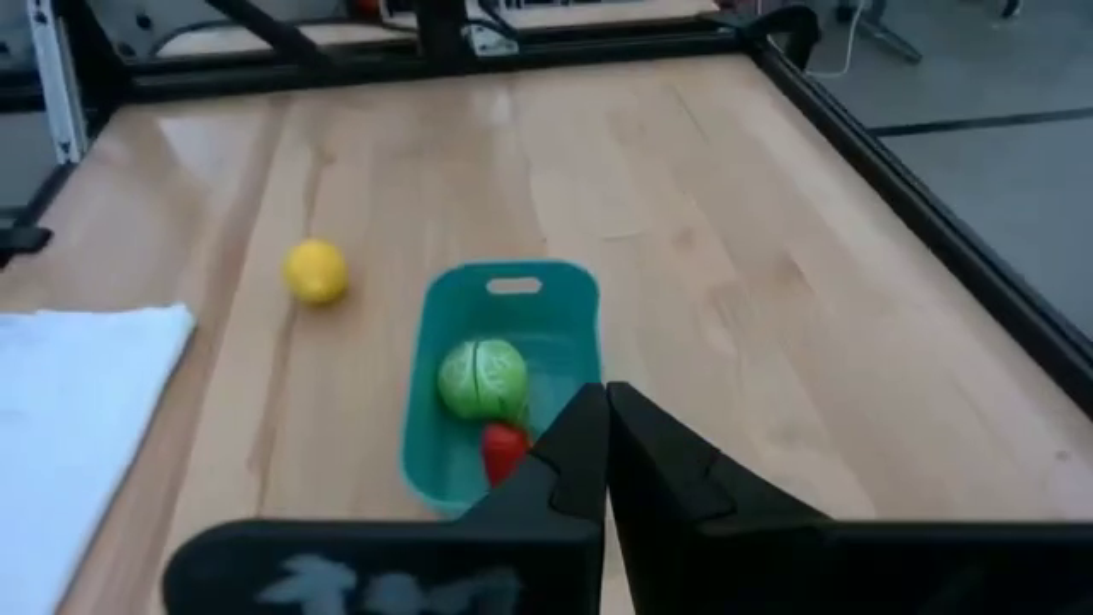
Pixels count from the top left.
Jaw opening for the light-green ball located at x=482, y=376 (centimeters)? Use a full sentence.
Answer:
The real-world width of the light-green ball located at x=482, y=376 is close to 5.1 cm.
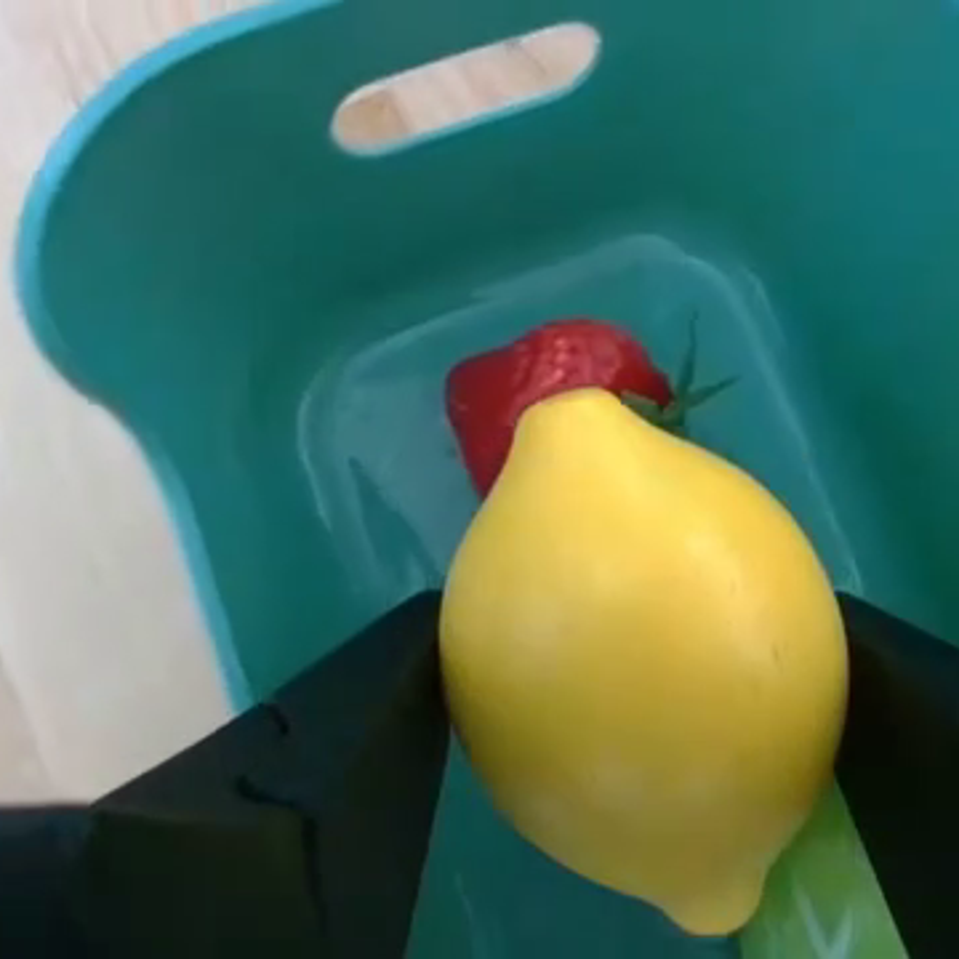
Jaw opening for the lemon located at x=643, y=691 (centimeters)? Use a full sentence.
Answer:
The real-world width of the lemon located at x=643, y=691 is close to 4.3 cm.
